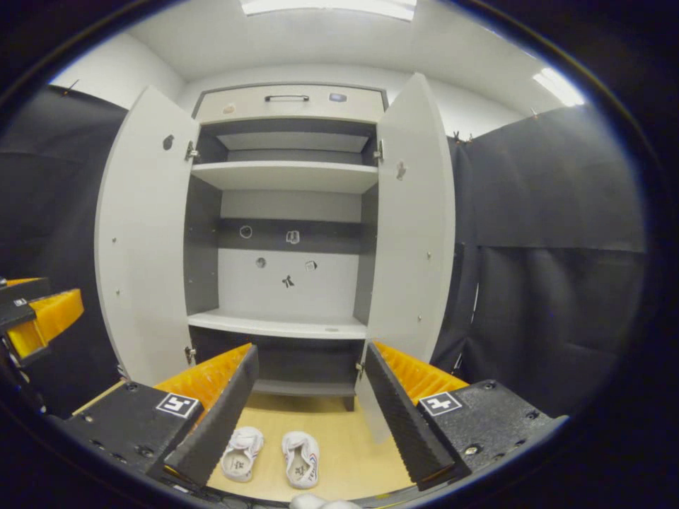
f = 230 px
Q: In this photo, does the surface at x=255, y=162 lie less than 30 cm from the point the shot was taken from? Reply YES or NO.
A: NO.
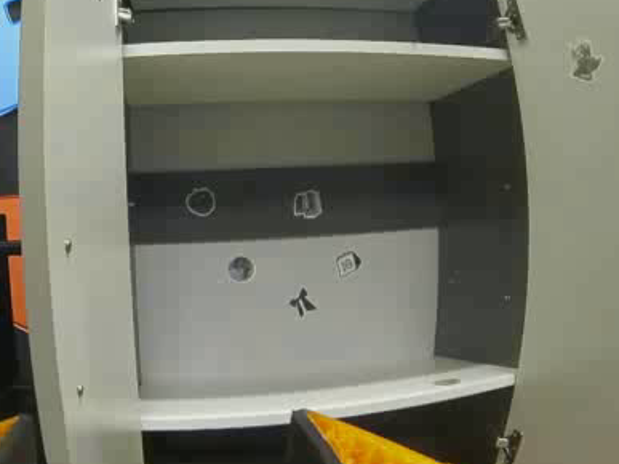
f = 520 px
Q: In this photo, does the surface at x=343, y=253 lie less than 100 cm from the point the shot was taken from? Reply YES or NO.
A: YES.
